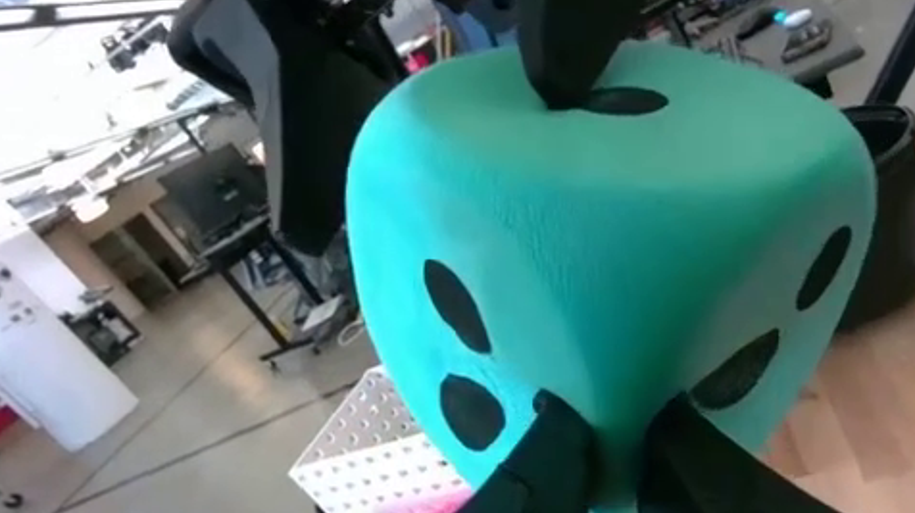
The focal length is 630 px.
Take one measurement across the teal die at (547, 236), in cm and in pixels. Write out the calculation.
Actual span ~ 9.6 cm
Edges: (362, 133), (805, 380)
Apparent span = sqrt((805 - 362)**2 + (380 - 133)**2) = 507 px
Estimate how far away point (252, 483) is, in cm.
319.0
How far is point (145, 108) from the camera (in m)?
4.58
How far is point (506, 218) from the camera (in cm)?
8.9
